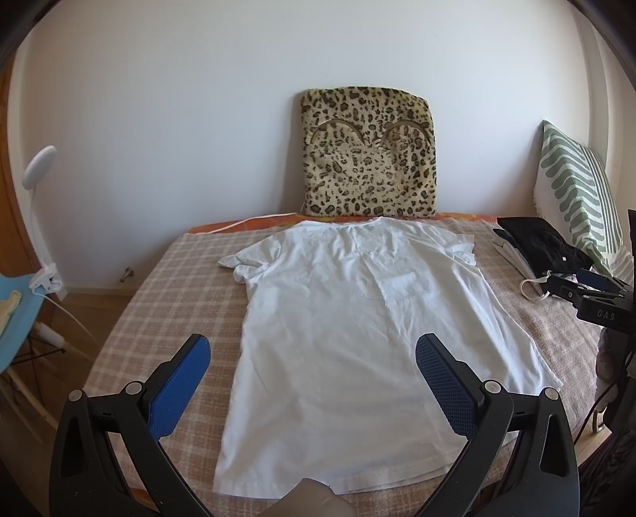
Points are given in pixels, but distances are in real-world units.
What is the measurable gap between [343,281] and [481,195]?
2.208ft

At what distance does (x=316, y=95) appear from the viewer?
52.0 cm

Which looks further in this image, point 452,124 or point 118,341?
point 452,124

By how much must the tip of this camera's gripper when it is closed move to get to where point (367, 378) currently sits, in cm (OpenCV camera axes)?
(5.9, 9.1, 11.0)

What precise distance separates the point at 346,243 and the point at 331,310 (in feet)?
0.608

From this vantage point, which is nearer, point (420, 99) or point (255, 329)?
point (255, 329)

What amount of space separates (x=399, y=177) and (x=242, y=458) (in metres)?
0.659

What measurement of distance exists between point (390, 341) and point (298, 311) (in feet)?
0.432

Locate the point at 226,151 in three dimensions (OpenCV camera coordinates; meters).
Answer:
(-0.255, -0.327, 0.630)

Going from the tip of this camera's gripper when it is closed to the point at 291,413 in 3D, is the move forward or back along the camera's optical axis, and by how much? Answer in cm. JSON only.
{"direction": "forward", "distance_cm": 7.9}

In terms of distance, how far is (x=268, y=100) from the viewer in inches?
21.83

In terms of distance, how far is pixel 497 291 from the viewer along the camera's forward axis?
0.339 m

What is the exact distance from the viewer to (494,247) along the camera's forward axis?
45.4 cm

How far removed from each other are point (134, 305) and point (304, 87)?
0.662m

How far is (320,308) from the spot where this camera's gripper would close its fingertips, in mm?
210

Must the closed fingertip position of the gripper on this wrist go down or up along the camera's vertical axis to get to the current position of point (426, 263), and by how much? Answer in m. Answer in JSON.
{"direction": "up", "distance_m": 0.035}

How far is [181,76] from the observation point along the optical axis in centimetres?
48.7

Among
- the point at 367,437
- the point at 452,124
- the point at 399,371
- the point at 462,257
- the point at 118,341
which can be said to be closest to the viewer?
the point at 367,437

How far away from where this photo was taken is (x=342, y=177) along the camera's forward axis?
0.599 meters

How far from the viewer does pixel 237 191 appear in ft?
2.284

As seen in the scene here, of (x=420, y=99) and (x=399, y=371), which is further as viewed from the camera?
(x=420, y=99)

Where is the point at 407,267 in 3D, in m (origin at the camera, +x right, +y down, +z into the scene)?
(0.166, 0.008, 0.407)

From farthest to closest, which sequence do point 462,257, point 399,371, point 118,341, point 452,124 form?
point 452,124 → point 462,257 → point 118,341 → point 399,371

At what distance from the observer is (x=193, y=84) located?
20.00 inches

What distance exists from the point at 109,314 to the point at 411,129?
1395 millimetres

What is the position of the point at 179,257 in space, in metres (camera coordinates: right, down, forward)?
(-0.311, -0.014, 0.505)

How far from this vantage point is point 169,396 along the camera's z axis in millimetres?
64
